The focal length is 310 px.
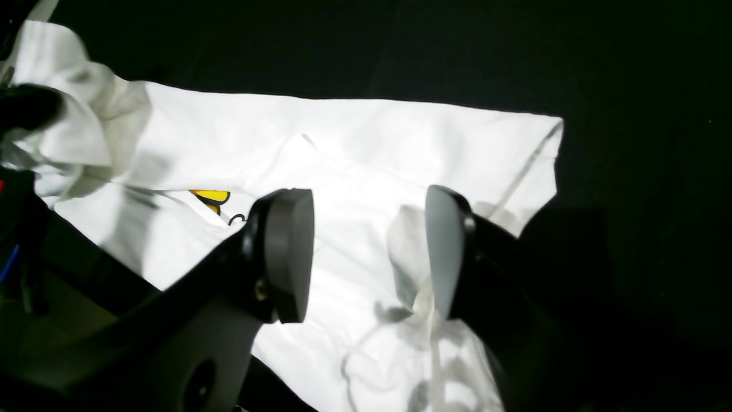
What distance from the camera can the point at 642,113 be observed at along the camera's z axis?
0.214 meters

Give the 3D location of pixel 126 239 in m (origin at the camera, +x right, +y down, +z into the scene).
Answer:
(-0.232, 0.032, 0.301)

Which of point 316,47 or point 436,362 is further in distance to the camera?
point 316,47

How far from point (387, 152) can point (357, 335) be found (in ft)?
0.464

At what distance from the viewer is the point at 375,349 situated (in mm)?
216

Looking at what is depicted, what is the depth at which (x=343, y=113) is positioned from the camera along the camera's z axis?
27.4 centimetres

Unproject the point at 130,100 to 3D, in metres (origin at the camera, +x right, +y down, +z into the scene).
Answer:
(-0.252, -0.113, 0.332)

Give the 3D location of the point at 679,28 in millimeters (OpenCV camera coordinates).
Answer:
(225, -128, 221)

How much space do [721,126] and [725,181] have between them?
0.038 meters

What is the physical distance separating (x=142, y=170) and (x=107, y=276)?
0.116 m

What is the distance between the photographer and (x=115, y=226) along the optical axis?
0.307 m

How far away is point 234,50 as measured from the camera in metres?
0.334

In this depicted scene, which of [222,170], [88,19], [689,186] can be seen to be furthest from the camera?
[88,19]

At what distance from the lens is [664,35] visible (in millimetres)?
222

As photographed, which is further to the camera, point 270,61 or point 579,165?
point 270,61

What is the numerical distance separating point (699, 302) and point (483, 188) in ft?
0.456

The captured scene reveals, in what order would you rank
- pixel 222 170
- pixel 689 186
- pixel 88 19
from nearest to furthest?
pixel 689 186 → pixel 222 170 → pixel 88 19

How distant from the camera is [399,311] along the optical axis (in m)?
0.221

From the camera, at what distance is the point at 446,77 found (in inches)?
10.23

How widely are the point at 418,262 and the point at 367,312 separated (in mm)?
52

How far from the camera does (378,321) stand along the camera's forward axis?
0.731 feet

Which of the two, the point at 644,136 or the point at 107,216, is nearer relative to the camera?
the point at 644,136

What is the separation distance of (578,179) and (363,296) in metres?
0.171
